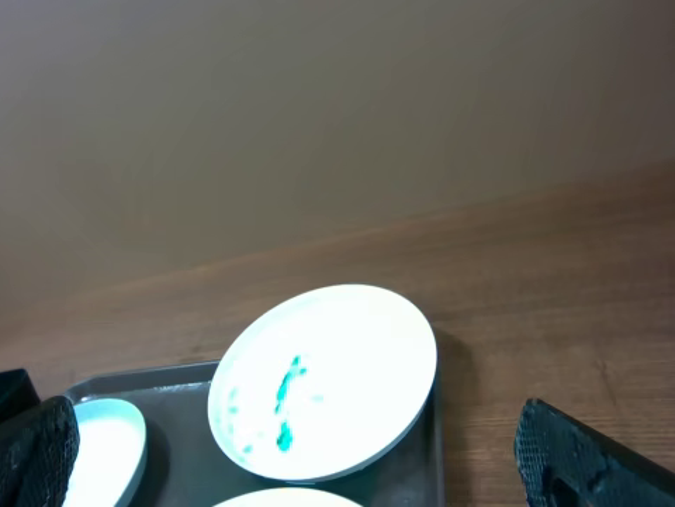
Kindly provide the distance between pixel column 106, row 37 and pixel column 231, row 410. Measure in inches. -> 19.3 inches
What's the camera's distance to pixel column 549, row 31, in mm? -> 497 millimeters
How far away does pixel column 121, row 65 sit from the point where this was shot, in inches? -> 22.3 inches
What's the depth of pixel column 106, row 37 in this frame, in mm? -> 551 millimeters
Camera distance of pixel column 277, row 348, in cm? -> 40.4 centimeters
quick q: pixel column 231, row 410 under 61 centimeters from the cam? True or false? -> True
